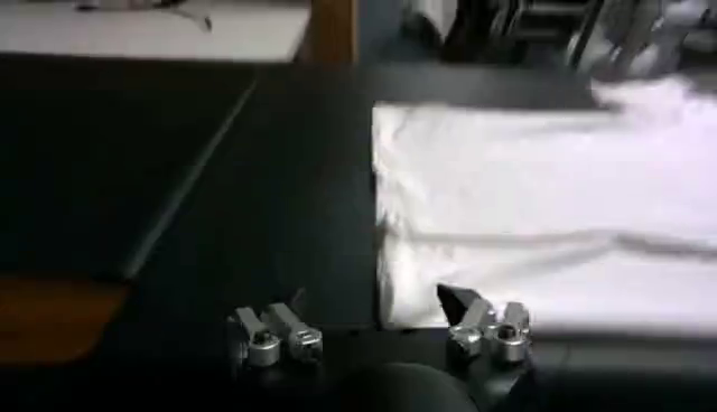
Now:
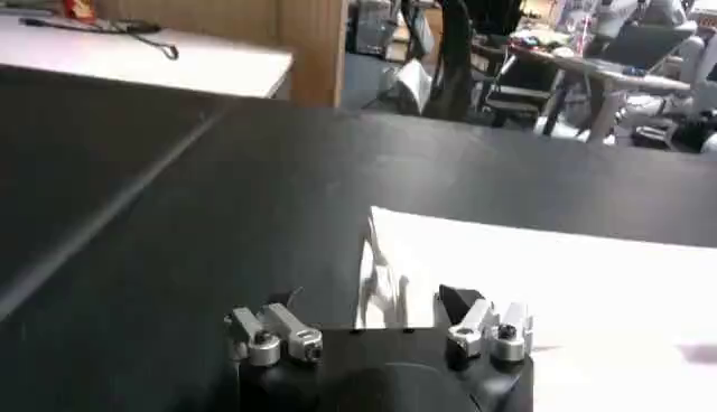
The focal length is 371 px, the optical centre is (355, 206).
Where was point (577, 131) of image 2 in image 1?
[611, 47]
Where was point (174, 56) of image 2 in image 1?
[208, 28]
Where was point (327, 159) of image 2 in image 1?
[345, 114]
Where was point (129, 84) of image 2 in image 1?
[179, 63]
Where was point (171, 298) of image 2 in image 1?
[252, 218]
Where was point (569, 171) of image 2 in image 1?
[550, 105]
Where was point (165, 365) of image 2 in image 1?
[256, 252]
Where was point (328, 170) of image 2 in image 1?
[346, 123]
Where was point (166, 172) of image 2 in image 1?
[228, 137]
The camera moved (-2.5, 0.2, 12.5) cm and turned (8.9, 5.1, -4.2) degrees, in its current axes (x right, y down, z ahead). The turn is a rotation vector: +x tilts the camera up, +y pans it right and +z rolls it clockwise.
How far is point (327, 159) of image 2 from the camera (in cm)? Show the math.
In image 1: (345, 114)
Lens distortion: small
Without the rotation = (345, 114) rotated by (-8.9, -5.1, 4.2) degrees = (317, 171)
Disparity in y = 171 - 159 = 12 px
Pixels from centre = 171 - 206 = -35 px
Depth = (focal length * move down - pixels from centre * move ahead) / disparity = (371 * 0.2 - (-35) * 12.5) / 12 = (74.2 - (-437.5)) / 12 = 511.7 / 12 = 42.6 cm
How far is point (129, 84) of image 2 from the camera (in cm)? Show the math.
In image 1: (179, 63)
Lens distortion: small
Without the rotation = (179, 63) rotated by (-8.9, -5.1, 4.2) degrees = (156, 108)
Disparity in x = 156 - 129 = 27 px
Pixels from centre = 156 - 355 = -199 px
Depth = (focal length * move right - pixels from centre * move ahead) / disparity = (371 * (-2.5) - (-199) * 12.5) / 27 = (-927.5 - (-2487.5)) / 27 = 1560 / 27 = 57.8 cm
